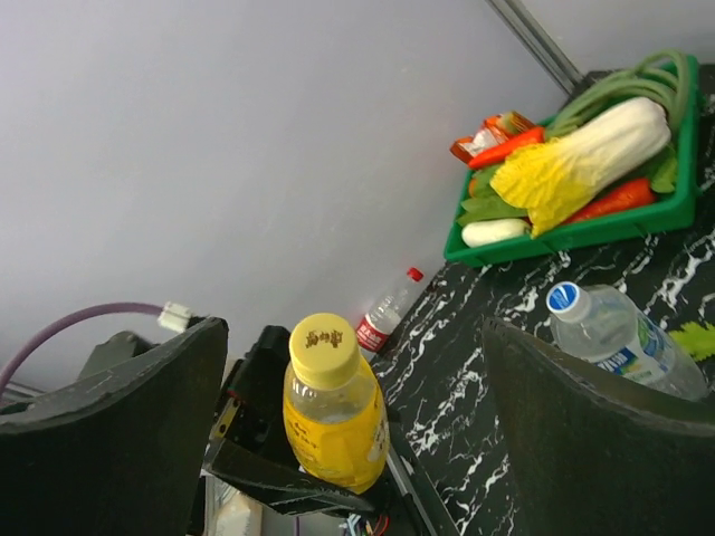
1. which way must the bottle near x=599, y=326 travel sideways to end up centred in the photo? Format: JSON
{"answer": "left"}
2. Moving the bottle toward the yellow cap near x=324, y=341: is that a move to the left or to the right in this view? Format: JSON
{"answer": "left"}
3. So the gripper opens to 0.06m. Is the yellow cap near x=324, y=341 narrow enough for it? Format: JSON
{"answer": true}
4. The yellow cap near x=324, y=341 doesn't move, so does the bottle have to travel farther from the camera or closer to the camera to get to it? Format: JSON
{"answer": "closer"}
